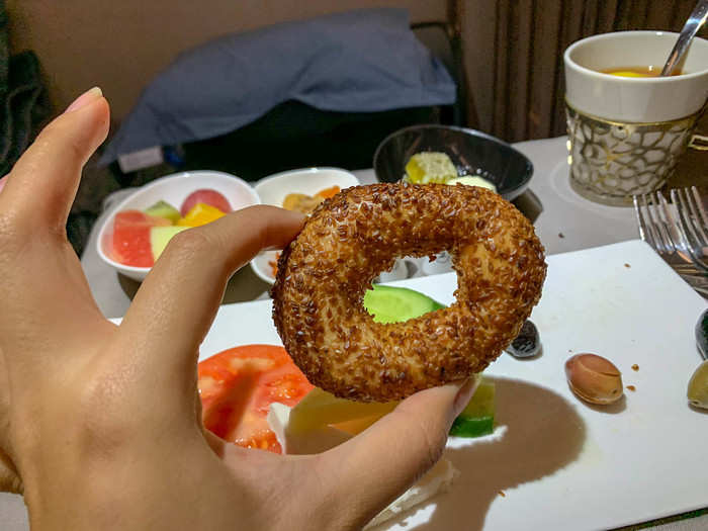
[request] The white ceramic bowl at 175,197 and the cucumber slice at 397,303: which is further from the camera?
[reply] The white ceramic bowl lies farther out.
